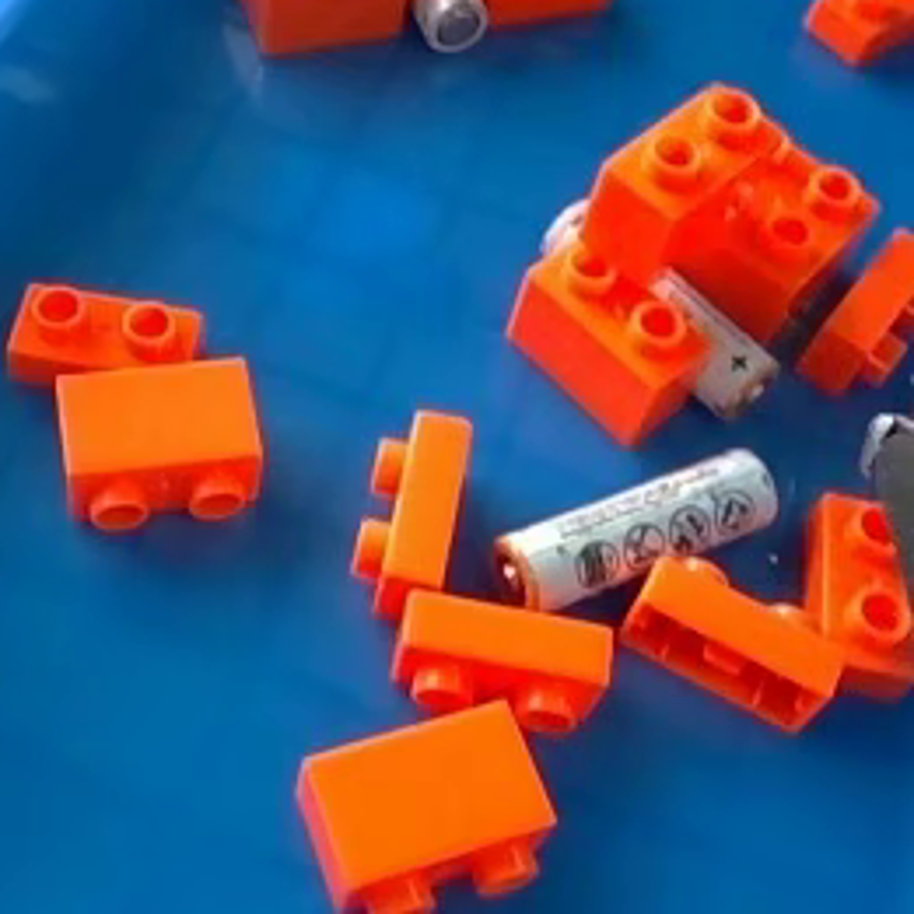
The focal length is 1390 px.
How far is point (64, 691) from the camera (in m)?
0.200
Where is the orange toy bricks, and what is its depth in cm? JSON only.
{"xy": [152, 435], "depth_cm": 20.9}
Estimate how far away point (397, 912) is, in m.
0.176
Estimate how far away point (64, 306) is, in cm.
22.7
